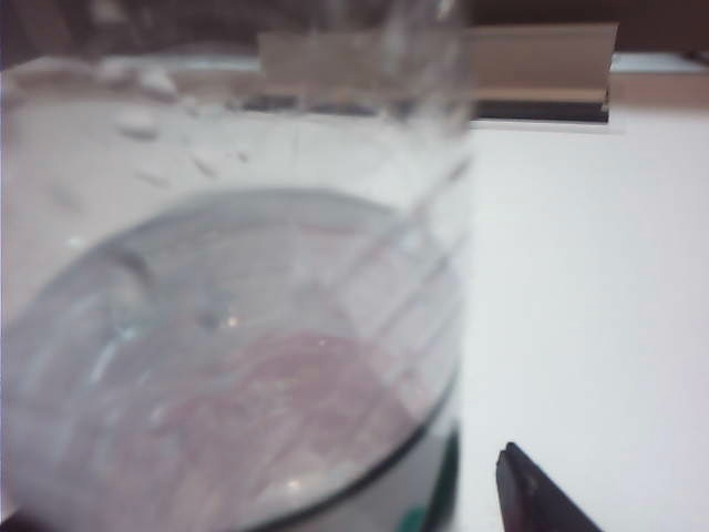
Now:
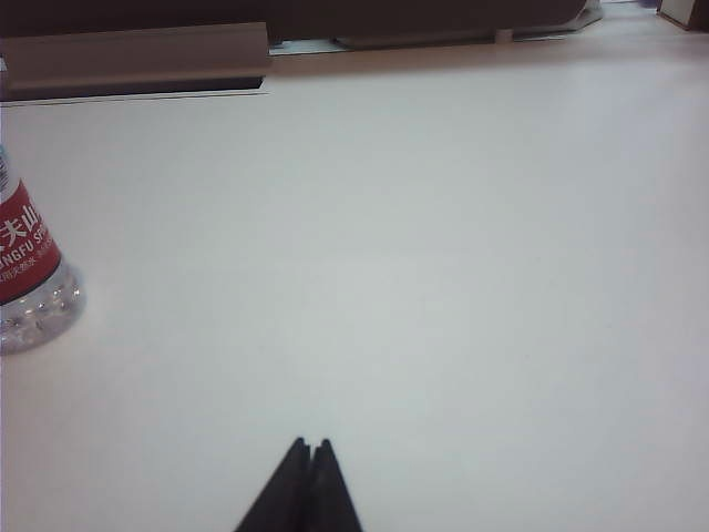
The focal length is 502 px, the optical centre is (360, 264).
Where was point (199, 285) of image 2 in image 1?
out of view
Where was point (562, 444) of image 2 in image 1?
out of view
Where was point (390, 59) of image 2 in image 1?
out of view
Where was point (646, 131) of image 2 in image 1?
out of view
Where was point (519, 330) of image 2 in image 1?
out of view
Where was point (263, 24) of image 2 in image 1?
[612, 29]
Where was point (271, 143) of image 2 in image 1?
[689, 237]
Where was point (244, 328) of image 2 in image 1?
out of view
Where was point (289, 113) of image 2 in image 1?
[688, 177]
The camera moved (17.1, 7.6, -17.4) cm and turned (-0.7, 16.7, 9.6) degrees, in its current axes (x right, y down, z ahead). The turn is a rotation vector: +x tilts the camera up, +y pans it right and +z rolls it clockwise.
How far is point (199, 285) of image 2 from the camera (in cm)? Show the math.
Same point in image 1: out of view, so can't triangulate
Estimated depth ≈ 32.2 cm
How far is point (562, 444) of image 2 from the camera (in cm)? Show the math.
Same point in image 1: out of view, so can't triangulate
Estimated depth ≈ 22.0 cm
